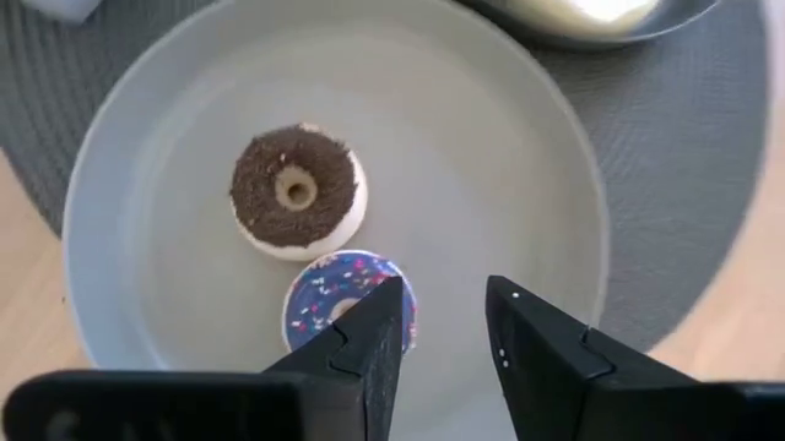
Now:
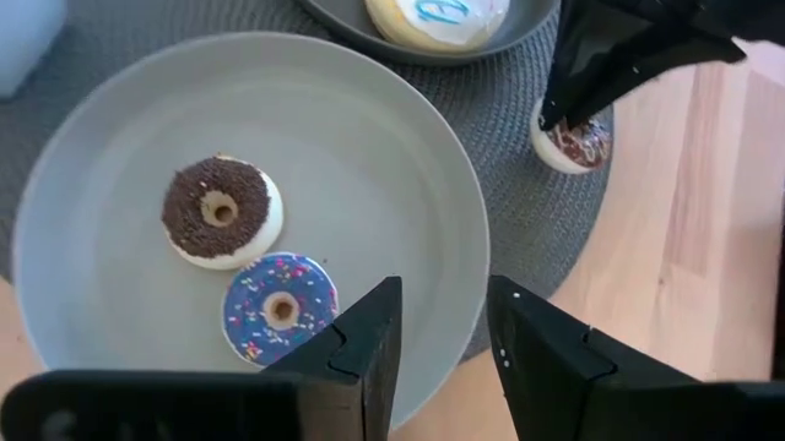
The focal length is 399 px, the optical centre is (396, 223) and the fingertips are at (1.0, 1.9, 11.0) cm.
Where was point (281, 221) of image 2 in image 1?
[363, 214]
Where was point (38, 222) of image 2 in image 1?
[91, 189]
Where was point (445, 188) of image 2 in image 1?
[558, 191]
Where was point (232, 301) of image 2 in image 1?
[297, 303]
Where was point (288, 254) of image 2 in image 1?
[368, 254]
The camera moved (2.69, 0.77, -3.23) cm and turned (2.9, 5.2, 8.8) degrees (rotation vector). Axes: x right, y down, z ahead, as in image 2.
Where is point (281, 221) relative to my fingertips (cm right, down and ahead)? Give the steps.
In image 1: (363, 214)
Lens distortion: small
With the camera's turn undone = (363, 214) rotated by (-2.9, -5.2, -8.8) degrees = (327, 242)
Parallax in x = 327 - 281 = 46 px
Pixels from centre = 327 - 396 = -69 px
Depth = (focal length * move right - pixels from centre * move ahead) / parallax = (399 * 2.69 - (-69) * (-3.23)) / 46 = (1073.31 - 222.87) / 46 = 850.44 / 46 = 18.5 cm
Right of the camera = (x - centre x) * depth / focal length = (281 - 396) * 18.5 / 399 = -5.3 cm
Down from the camera = (y - centre y) * depth / focal length = (221 - 223) * 18.5 / 399 = -0.1 cm
Offset = (right, down, depth) - fingertips = (-5.3, -0.1, 18.5) - (1.0, 1.9, 11.0) = (-6.3, -2.0, 7.5) cm
Is that point where the fingertips would close? no
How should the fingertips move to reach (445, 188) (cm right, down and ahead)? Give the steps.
In image 1: (558, 191)
Lens distortion: small
With the camera's turn undone = (558, 191) rotated by (-2.9, -5.2, -8.8) degrees = (512, 191)
Parallax in x = 512 - 445 = 67 px
Pixels from centre = 512 - 396 = 116 px
Depth = (focal length * move right - pixels from centre * move ahead) / parallax = (399 * 2.69 - 116 * (-3.23)) / 67 = (1073.31 - (-374.68)) / 67 = 1447.99 / 67 = 21.6 cm
Right of the camera = (x - centre x) * depth / focal length = (445 - 396) * 21.6 / 399 = 2.7 cm
Down from the camera = (y - centre y) * depth / focal length = (188 - 223) * 21.6 / 399 = -1.9 cm
Offset = (right, down, depth) - fingertips = (2.7, -1.9, 21.6) - (1.0, 1.9, 11.0) = (1.7, -3.8, 10.6) cm
Is that point where the fingertips would close? no
